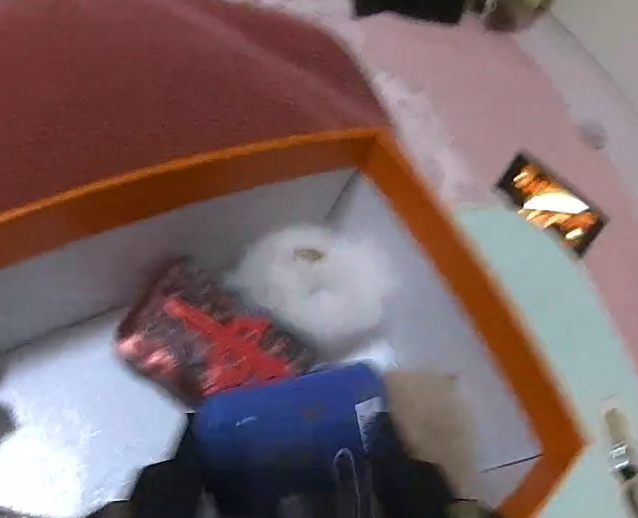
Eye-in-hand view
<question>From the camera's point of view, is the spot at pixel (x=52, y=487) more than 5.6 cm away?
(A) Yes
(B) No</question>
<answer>A</answer>
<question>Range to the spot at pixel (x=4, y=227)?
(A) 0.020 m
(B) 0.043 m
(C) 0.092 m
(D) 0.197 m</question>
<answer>C</answer>
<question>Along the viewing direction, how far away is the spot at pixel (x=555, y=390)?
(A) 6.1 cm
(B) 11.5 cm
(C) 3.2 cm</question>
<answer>B</answer>
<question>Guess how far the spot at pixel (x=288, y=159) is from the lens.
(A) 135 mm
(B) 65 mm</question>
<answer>A</answer>
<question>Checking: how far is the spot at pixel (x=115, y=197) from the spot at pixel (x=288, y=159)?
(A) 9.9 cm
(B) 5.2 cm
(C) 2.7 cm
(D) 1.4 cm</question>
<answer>B</answer>
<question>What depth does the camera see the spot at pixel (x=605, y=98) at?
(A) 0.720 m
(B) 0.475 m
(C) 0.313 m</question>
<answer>A</answer>
